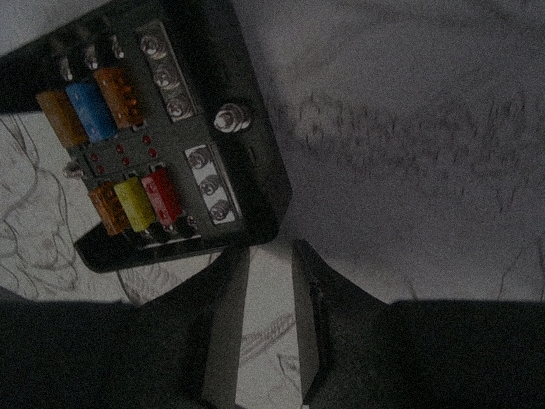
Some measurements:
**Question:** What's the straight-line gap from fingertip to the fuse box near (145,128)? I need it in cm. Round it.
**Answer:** About 7 centimetres.

